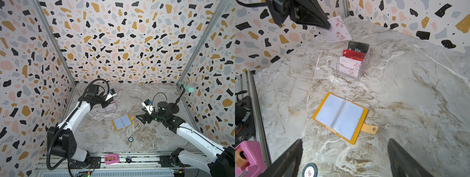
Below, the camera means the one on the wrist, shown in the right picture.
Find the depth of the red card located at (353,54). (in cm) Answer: 38.3 cm from the camera.
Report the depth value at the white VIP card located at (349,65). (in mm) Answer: It's about 384 mm away.
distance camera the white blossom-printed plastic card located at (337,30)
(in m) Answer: Somewhere near 0.221 m.
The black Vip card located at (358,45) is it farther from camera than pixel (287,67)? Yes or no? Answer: no
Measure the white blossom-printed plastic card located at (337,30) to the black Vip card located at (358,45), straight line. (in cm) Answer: About 18.2 cm apart.
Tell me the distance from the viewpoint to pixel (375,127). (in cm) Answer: Roughly 25.9 cm from the viewpoint.
